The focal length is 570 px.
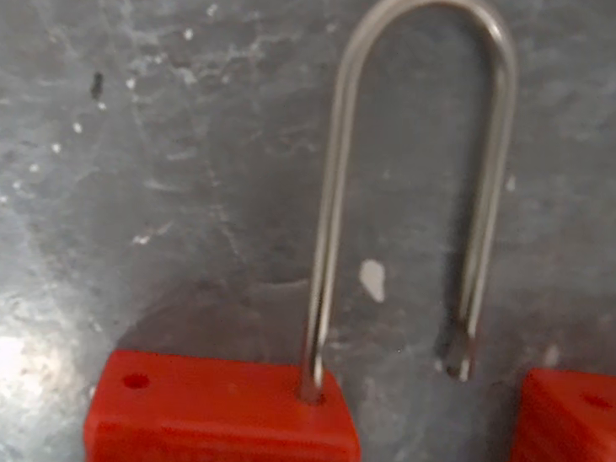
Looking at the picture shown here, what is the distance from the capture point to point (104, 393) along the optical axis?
0.267 feet

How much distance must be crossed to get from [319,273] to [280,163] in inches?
0.72

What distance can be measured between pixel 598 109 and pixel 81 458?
0.331 ft

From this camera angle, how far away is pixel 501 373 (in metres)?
0.11

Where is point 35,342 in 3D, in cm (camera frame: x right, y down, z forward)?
(-4.6, 1.8, 9.1)

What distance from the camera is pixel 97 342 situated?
0.09m

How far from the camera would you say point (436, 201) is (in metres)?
0.10

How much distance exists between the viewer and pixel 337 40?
0.09m

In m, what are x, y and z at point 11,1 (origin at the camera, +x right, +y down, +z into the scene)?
(-0.044, -0.032, 0.077)

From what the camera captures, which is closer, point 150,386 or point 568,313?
point 150,386

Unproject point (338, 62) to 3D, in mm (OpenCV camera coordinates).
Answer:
(4, -24, 87)

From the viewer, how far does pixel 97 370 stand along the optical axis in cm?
9.4

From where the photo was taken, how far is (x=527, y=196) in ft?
0.32

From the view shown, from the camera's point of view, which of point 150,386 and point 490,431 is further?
point 490,431

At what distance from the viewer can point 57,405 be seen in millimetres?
95

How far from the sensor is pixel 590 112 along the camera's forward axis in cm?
9.6

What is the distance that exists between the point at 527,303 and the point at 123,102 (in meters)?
0.07

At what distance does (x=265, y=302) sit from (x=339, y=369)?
0.02m

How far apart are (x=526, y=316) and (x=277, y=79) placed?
0.184 ft
